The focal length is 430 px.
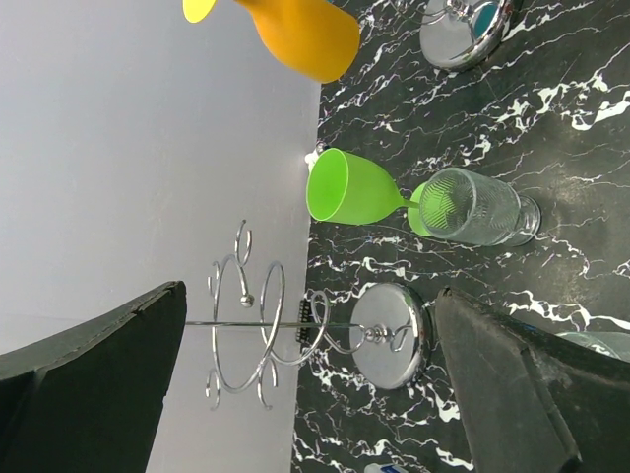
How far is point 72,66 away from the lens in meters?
0.624

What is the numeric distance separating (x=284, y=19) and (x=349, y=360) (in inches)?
19.03

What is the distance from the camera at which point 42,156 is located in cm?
59.7

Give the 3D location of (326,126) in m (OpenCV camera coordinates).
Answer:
(0.022, -0.210, 0.820)

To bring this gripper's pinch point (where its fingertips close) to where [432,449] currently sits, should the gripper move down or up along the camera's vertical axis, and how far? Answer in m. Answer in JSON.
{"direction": "down", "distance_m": 0.240}

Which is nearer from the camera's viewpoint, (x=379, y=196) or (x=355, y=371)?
(x=379, y=196)

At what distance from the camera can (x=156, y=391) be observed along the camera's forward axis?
0.403 ft

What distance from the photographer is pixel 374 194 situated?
0.473 metres

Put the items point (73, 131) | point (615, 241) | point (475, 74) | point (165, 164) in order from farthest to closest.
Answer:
point (165, 164)
point (73, 131)
point (475, 74)
point (615, 241)

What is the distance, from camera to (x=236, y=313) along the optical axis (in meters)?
0.738

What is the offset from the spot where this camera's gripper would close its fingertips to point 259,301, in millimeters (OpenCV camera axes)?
(-97, 96, 614)

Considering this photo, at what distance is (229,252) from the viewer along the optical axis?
73.9 centimetres

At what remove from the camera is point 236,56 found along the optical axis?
77.0 centimetres

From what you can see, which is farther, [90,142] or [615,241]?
[90,142]

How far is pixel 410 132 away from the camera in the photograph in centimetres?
61.9

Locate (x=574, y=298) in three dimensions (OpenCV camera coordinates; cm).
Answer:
(24.6, 5.8, 39.9)

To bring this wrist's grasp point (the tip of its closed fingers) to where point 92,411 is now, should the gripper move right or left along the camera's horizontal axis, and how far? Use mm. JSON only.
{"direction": "left", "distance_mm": 44}

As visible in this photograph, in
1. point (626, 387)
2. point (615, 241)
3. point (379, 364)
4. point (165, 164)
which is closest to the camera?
point (626, 387)

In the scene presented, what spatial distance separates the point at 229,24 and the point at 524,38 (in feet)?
1.671

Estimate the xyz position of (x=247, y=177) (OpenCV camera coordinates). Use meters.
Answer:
(-0.121, -0.105, 0.766)

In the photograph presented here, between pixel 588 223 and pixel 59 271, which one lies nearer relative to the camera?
pixel 588 223

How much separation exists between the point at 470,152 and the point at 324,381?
0.435 metres

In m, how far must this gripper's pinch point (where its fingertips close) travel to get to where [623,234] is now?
0.354

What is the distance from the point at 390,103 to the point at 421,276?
0.280m

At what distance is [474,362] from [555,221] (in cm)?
37.0

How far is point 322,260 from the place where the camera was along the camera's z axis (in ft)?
2.521

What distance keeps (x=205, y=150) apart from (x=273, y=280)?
10.16 inches
